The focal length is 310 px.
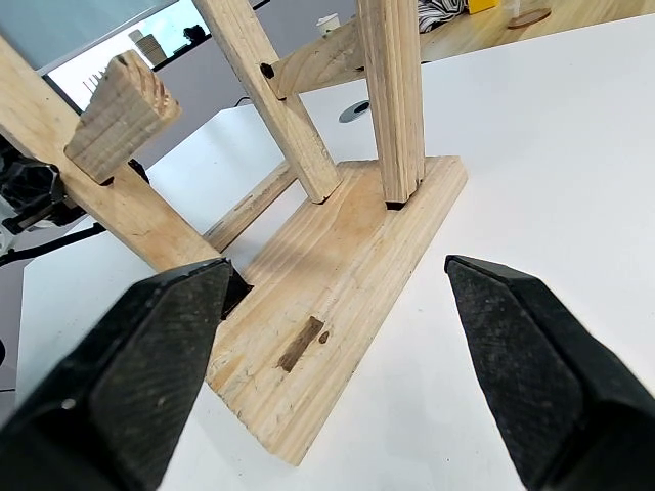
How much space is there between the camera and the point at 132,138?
0.165 meters

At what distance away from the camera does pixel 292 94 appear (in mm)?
250

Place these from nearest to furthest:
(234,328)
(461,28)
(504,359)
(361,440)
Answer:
(504,359) < (361,440) < (234,328) < (461,28)

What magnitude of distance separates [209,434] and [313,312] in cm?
10.8

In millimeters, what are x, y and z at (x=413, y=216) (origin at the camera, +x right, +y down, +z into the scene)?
(60, -30, 230)

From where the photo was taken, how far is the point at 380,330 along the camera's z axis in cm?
20.3

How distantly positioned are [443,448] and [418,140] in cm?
18.5

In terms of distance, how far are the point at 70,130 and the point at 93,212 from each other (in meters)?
0.051

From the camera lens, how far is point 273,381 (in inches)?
7.20

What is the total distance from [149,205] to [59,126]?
0.215 ft

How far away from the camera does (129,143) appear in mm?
167

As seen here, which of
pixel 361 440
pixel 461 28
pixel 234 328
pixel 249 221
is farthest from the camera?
pixel 461 28

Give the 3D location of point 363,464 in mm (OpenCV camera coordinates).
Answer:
(15, 104, 155)

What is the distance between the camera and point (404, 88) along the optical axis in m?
0.192

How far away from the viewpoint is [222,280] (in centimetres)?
9.7

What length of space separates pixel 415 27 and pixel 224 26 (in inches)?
5.71

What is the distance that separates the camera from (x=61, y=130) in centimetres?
18.8

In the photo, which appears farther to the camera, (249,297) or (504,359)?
(249,297)

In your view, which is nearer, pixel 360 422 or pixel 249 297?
pixel 360 422

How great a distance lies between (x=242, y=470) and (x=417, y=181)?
223 mm

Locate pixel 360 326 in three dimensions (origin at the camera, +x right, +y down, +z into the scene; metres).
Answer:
(0.018, 0.044, 0.194)

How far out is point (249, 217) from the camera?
1.295ft

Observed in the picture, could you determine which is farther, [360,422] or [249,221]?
[249,221]
